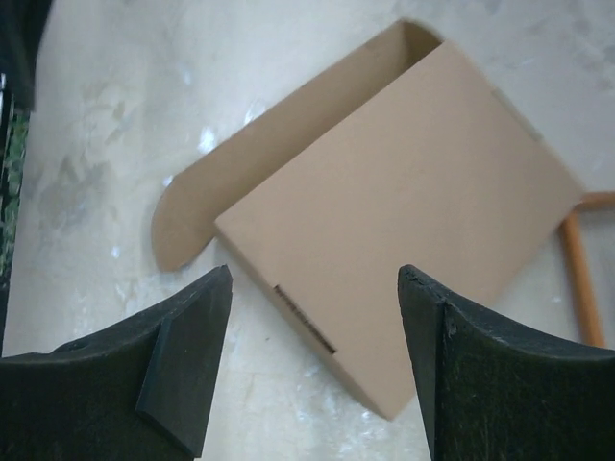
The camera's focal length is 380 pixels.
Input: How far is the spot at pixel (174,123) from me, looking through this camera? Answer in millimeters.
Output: Approx. 327mm
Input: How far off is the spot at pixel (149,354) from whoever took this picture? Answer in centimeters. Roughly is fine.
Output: Approx. 8cm
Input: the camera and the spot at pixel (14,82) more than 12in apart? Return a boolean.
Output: False
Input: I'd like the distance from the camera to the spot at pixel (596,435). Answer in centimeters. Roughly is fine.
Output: Approx. 5cm
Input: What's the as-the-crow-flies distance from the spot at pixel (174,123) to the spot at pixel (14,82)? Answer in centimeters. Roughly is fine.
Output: Approx. 13cm
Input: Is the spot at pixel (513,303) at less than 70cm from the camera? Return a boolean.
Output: True
